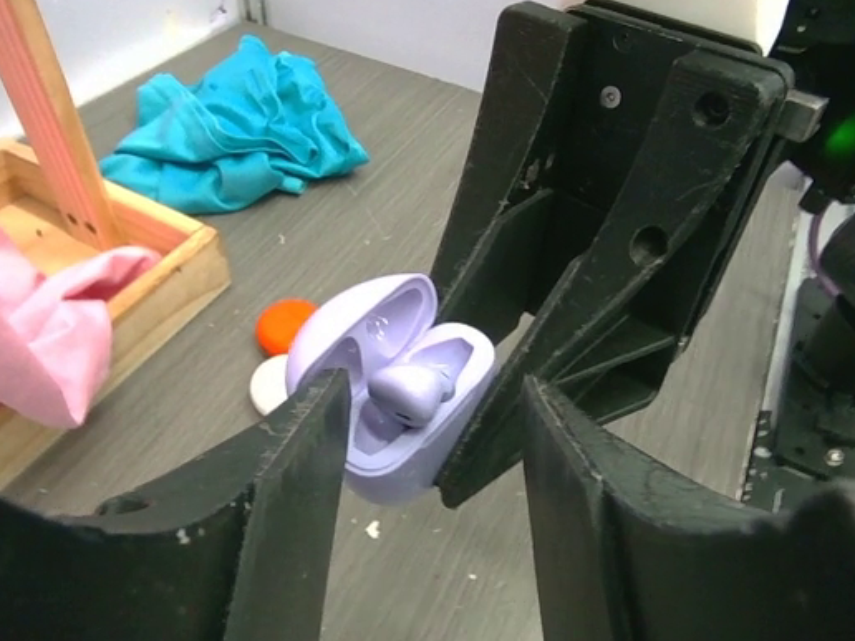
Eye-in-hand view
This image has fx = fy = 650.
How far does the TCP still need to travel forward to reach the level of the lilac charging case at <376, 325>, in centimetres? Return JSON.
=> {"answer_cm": 1.3}
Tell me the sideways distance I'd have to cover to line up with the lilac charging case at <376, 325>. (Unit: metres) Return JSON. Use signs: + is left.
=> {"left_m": 0.013}
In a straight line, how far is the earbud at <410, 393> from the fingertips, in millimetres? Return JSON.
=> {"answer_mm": 7}
